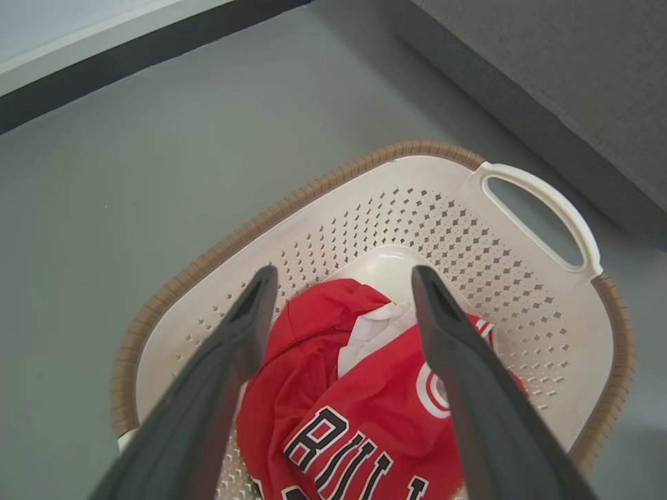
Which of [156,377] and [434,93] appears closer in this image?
[156,377]

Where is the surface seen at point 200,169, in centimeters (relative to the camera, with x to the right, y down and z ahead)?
(-14.8, -9.1, 38.6)

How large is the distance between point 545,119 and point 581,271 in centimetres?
19.9

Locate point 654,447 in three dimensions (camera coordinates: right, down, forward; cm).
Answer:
(33.7, 20.7, 31.4)

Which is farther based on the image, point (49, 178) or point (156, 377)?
point (49, 178)

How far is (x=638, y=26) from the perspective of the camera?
246 millimetres

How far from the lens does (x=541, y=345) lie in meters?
0.264

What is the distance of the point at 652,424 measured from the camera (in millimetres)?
325

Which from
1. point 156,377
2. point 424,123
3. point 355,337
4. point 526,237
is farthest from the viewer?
point 424,123

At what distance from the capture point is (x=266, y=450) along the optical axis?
0.247 metres

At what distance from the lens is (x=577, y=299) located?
23.7cm

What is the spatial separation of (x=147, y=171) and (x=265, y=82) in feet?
0.610

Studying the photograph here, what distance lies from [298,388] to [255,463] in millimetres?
66

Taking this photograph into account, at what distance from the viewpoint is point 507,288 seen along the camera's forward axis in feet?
0.956

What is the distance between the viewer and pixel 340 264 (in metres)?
0.340

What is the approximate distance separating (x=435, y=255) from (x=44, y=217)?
1.310 ft

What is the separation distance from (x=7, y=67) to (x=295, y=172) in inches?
12.36

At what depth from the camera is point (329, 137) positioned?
0.423 metres

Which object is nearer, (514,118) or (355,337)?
(355,337)

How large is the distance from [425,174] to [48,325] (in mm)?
364

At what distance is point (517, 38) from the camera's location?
0.320 metres

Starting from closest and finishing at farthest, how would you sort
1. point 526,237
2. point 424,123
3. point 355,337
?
point 526,237
point 355,337
point 424,123

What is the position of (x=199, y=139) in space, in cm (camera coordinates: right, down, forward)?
(-15.5, -12.8, 40.0)
